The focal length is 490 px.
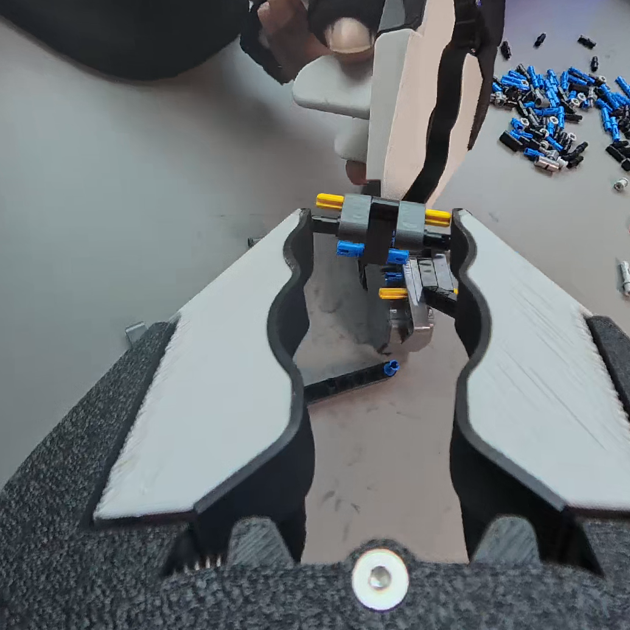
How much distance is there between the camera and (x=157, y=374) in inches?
3.44

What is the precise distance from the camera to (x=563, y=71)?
0.37 metres

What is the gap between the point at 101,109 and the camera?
0.27m

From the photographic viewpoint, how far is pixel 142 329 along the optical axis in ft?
0.74

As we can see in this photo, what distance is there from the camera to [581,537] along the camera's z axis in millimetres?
59

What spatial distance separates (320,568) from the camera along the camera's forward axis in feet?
0.18

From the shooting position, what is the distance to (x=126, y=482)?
2.84 inches

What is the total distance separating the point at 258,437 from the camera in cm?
7.5

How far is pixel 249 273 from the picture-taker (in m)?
0.11
